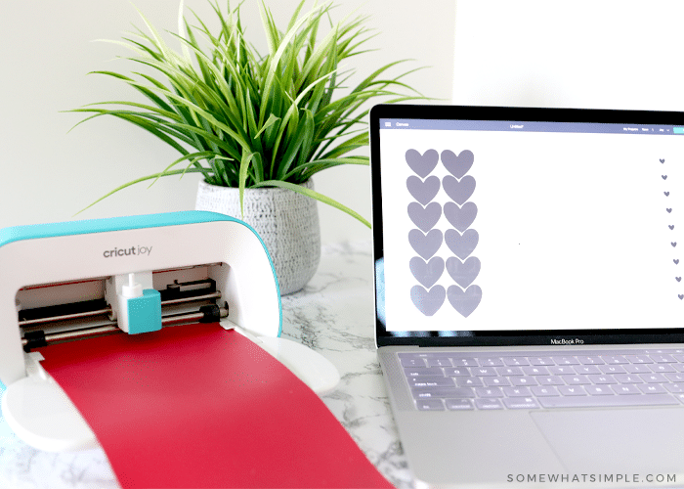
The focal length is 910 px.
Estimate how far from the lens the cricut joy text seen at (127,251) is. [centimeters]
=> 67.2
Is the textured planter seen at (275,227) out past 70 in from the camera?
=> Nope
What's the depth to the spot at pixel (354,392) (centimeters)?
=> 67.7
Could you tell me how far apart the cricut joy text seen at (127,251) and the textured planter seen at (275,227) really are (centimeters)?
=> 19.0
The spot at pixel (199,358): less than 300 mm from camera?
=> Nope
